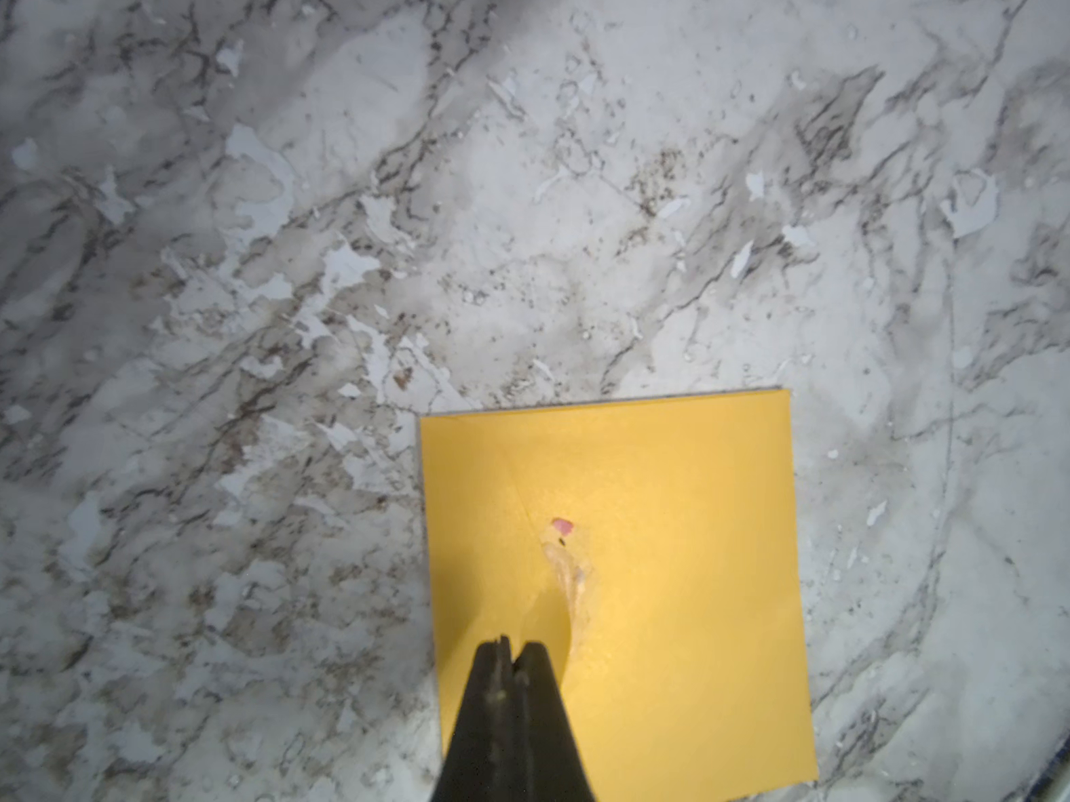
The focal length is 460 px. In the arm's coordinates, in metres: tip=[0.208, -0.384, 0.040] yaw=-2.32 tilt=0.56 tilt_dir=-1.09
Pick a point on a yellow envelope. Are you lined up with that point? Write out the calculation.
Yellow envelope: at (689, 483)
Going straight down, the gripper lands at: (482, 613)
Offset right in the image ≈ 0.061 m
Offset up in the image ≈ 0.030 m
Image right, in the arm's axes = (cos(yaw), sin(yaw)) = (cos(-2.32), sin(-2.32)) = (-0.681, -0.732)
Image up, in the arm's axes = (-sin(yaw), cos(yaw)) = (0.732, -0.681)
Move = offset right × image right + offset up × image up = 0.061 × (-0.681, -0.732) + 0.030 × (0.732, -0.681) = (-0.020, -0.065) m
Goal = tip + move = (0.208, -0.384) + (-0.020, -0.065) = (0.188, -0.449) m
Distance to move = √((-0.020)² + (-0.065)²) = 0.068 m
Lined up (within 0.02 m)? 0.068 ≥ 0.02, so no
